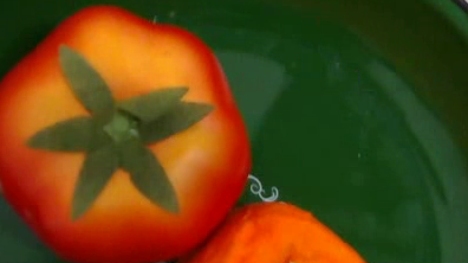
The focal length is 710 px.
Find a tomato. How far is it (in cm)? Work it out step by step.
Position in the image: (117, 146)
Edge pixels: (36, 47), (208, 233)
Span in the image = √((208 - 36)² + (233 - 47)²) = 253 px
True span ≈ 6.9 cm
Distance = focal length · true span / span in the image = 710 · 6.9 / 253 = 19.4 cm
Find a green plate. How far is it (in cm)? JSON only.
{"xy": [396, 122], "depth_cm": 24.0}
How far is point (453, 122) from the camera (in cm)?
23.7
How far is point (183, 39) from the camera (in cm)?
19.5
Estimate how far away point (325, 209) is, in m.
0.237
